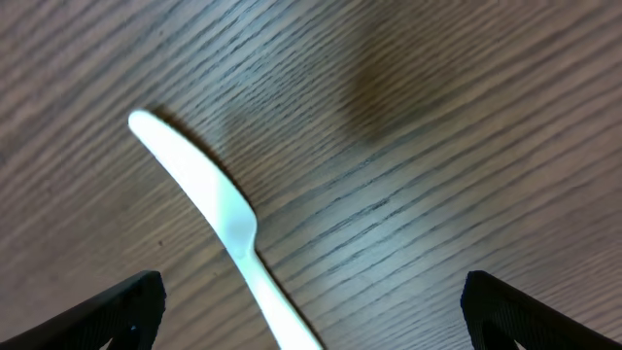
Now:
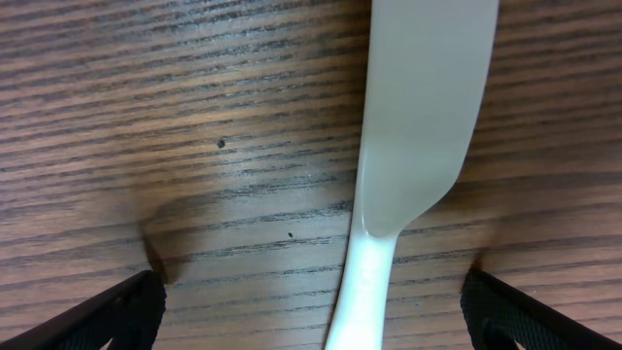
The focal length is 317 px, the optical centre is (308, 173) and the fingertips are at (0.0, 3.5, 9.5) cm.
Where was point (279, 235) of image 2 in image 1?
[209, 276]
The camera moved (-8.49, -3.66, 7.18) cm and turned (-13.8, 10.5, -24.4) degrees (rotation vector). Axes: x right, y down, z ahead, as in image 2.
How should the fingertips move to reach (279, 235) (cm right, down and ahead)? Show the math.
In image 1: (209, 276)
Lens distortion: small
Corrected for the turn = (209, 276) rotated by (13.8, -10.5, 24.4) degrees = (126, 139)
Disparity in x = 126 − 279 = -153 px
Pixels from centre = 126 − 308 = -182 px
Depth = (focal length × move right − pixels from centre × move ahead) / disparity = (317 × (-8.49) − (-182) × 7.18) / (-153) = (-2691.33 − (-1306.76)) / (-153) = -1384.57 / (-153) = 9.0 cm
Right of the camera = (x − centre x) × depth / focal length = (279 − 308) × 9.0 / 317 = -0.8 cm
Down from the camera = (y − centre y) × depth / focal length = (235 − 173) × 9.0 / 317 = 1.8 cm
Offset = (right, down, depth) − fingertips = (-0.8, 1.8, 9.0) − (0.0, 3.5, 9.5) = (-0.8, -1.7, -0.5) cm
Is that point where the fingertips would close? maybe
